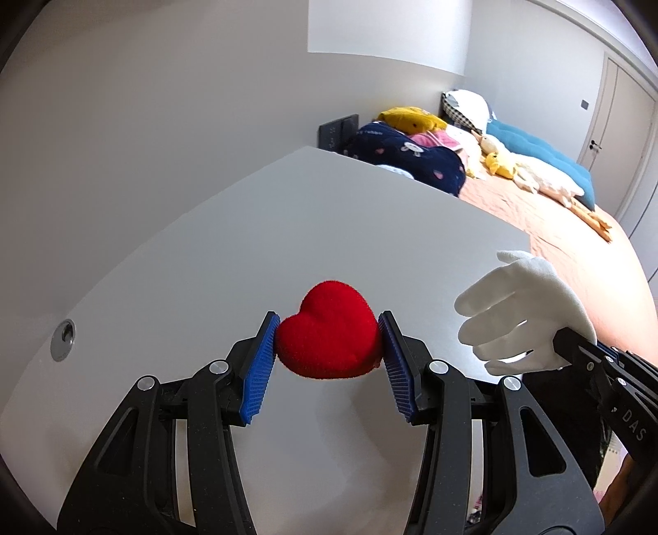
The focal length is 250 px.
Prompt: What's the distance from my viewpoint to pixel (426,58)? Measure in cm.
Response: 85.2 cm

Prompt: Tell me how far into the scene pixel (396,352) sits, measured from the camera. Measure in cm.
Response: 8.6 cm

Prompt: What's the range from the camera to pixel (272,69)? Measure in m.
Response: 0.335 m

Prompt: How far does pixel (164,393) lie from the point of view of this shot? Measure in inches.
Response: 2.5 in

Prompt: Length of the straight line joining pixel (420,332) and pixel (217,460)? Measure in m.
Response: 0.222 m

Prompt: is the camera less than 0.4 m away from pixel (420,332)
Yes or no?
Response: Yes

